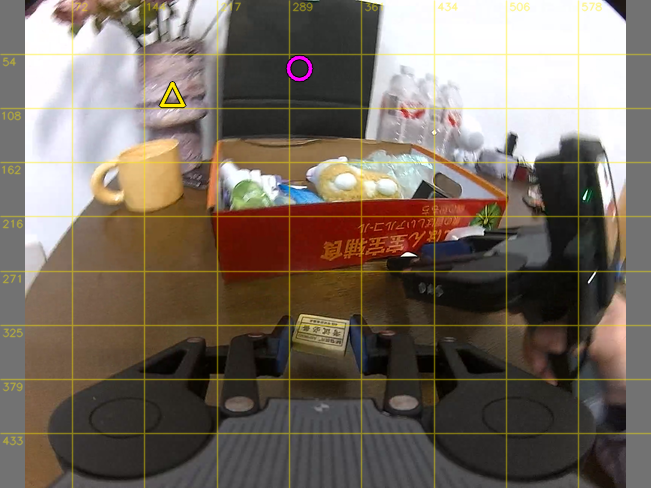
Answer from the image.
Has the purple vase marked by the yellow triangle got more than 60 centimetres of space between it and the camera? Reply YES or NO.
NO
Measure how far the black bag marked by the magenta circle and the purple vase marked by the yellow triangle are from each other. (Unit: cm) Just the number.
20.6
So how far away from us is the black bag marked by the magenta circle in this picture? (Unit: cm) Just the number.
37.8
